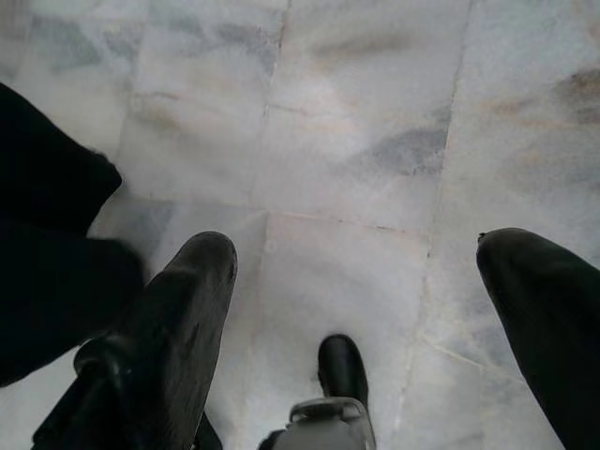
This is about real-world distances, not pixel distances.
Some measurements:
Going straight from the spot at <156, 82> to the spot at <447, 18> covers 56.1 centimetres.
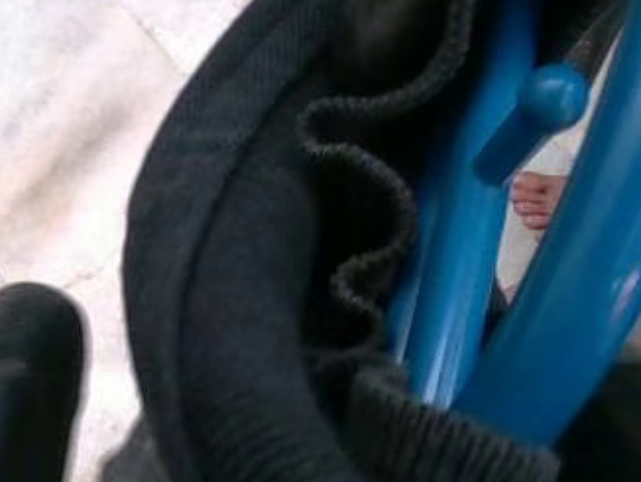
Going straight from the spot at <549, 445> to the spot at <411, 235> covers 2.3 centimetres.
